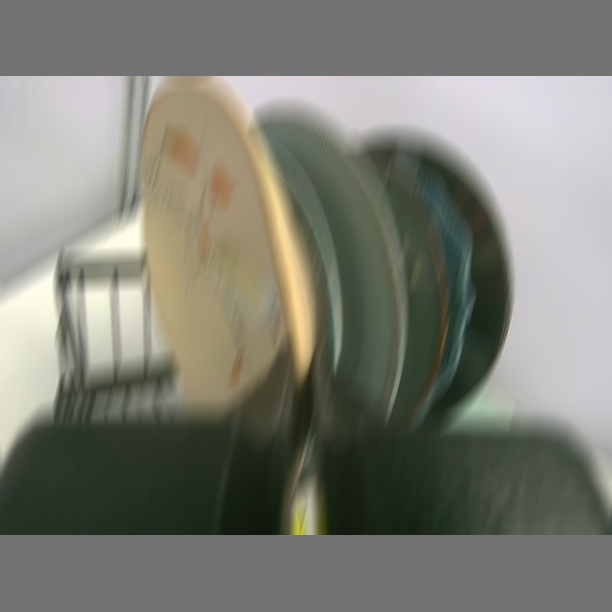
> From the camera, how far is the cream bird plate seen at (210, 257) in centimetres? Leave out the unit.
19.8
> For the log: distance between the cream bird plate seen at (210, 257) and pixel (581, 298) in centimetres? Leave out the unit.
65.9
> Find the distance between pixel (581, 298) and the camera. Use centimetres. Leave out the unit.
61.6
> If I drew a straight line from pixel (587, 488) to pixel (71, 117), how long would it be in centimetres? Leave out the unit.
69.2
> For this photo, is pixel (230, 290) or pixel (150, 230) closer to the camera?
pixel (230, 290)
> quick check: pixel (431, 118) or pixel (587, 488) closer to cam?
pixel (587, 488)
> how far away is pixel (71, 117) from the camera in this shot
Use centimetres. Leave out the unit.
53.8
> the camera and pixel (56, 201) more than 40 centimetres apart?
Yes.
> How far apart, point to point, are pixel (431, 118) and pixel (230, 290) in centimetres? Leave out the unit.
48.5
